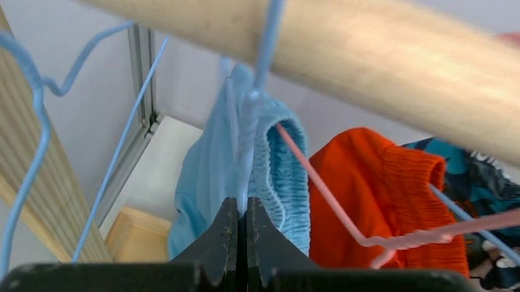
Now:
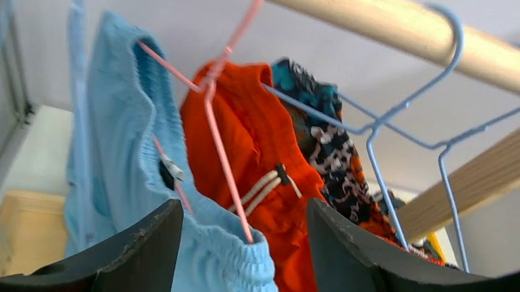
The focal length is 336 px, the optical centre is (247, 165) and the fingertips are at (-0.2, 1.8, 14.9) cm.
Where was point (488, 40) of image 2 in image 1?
out of view
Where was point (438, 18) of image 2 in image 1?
out of view
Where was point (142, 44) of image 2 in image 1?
[279, 127]
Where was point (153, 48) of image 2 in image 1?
[291, 131]
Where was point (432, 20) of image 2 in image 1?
out of view
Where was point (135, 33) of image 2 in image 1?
[275, 116]
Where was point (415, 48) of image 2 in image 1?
out of view
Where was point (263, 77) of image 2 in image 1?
[433, 176]
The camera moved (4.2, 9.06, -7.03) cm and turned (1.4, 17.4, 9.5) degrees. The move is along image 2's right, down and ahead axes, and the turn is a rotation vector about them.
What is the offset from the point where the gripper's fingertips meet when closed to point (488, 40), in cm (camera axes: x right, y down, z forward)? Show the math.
Same point in image 1: out of view, so can't triangulate
Depth ≈ 21.8 cm
Right of the camera ≈ 15.9 cm
Down from the camera ≈ -8.3 cm
From the fingertips = (right, down, depth) - fingertips = (15.9, -8.3, 21.8) - (-0.2, 1.8, 14.9) = (16.1, -10.1, 6.9) cm
Would the fingertips close on that exact spot? no
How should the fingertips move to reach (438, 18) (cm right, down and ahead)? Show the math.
Same point in image 1: out of view, so can't triangulate
Depth ≈ 20.4 cm
Right of the camera ≈ 11.8 cm
Down from the camera ≈ -9.1 cm
From the fingertips = (right, down, depth) - fingertips = (11.8, -9.1, 20.4) - (-0.2, 1.8, 14.9) = (12.0, -10.9, 5.5) cm
Would the fingertips close on that exact spot? no
